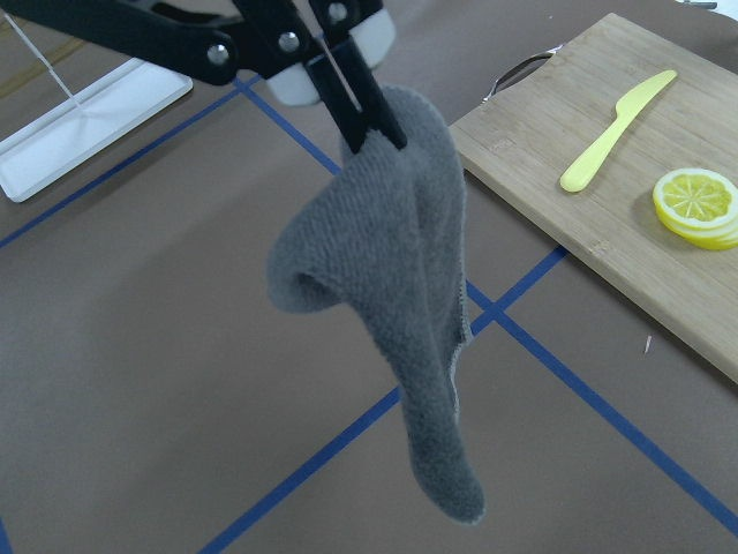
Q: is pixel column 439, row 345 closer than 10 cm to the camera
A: No.
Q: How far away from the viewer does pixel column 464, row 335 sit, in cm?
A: 27.6 cm.
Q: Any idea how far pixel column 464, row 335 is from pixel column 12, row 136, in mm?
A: 629 mm.
